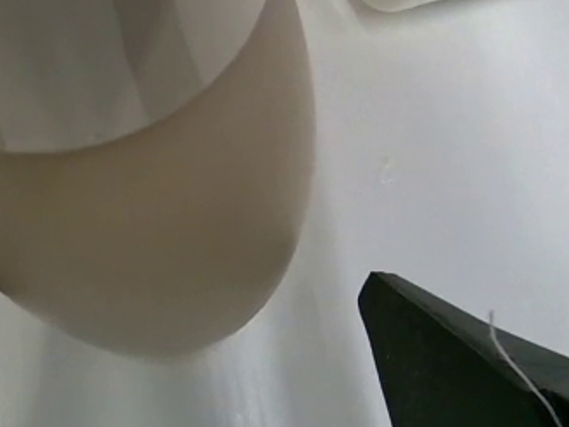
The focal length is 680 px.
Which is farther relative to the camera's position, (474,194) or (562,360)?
(474,194)

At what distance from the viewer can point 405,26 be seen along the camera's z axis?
0.232 m

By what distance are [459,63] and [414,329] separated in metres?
0.128

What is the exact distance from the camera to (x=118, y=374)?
187mm

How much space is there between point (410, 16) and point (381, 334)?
12.7 centimetres

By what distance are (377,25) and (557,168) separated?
0.073m

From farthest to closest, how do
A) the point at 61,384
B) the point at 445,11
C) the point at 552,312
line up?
1. the point at 445,11
2. the point at 552,312
3. the point at 61,384

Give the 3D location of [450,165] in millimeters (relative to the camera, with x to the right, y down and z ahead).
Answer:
(51, -15, 221)

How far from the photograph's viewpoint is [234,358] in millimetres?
194

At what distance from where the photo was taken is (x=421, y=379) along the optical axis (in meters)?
0.126

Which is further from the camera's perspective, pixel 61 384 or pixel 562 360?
pixel 61 384

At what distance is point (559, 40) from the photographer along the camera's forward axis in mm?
240

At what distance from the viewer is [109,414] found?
7.24 inches

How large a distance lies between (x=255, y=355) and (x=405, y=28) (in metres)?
0.119

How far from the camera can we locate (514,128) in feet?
0.750

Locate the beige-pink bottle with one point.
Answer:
[92, 133]

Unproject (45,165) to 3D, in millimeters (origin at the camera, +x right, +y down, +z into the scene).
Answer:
(-30, -6, 80)

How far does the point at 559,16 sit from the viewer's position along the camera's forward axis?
0.243 metres
